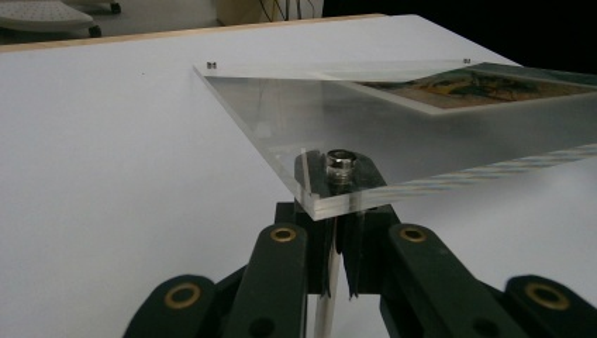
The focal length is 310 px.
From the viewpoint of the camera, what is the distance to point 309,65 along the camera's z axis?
1.020 ft

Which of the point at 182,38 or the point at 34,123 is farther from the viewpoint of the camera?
the point at 182,38

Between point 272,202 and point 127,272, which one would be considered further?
point 272,202

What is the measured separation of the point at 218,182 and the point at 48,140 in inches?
4.23

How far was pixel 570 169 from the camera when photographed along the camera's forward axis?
25.3 centimetres

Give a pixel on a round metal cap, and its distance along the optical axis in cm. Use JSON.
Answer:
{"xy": [341, 164], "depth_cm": 8.3}

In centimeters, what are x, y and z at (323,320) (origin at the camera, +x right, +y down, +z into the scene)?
(0.7, 4.4, 8.8)

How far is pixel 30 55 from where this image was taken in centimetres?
24.5

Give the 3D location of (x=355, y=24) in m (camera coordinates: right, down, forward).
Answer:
(0.079, -0.201, 0.423)

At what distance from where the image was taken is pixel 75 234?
0.144 m

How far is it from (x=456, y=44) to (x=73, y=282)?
496 millimetres

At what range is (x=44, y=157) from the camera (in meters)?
0.174

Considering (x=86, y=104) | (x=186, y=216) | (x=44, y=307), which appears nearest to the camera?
(x=44, y=307)

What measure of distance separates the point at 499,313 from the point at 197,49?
12.31 inches

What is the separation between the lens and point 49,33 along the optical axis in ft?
4.296

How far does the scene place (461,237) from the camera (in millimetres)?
182

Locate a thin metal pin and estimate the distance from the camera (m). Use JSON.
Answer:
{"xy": [325, 310], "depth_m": 0.087}

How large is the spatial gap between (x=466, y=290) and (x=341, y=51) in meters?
0.334

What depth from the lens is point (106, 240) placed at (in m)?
0.145
